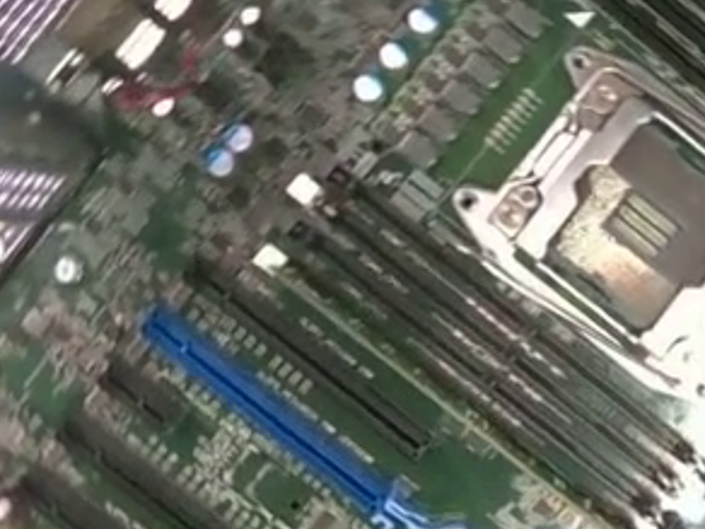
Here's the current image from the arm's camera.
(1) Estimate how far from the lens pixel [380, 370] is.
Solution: 11.8 inches
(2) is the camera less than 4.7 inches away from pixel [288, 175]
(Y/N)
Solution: N
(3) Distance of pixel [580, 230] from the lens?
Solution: 11.3 inches
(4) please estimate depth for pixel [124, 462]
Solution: 11.9 inches
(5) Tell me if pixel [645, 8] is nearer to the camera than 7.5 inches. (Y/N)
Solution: N
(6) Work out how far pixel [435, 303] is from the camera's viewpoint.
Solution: 11.5 inches
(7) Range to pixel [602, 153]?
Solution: 11.1 inches
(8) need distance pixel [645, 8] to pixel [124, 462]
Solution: 8.4 inches
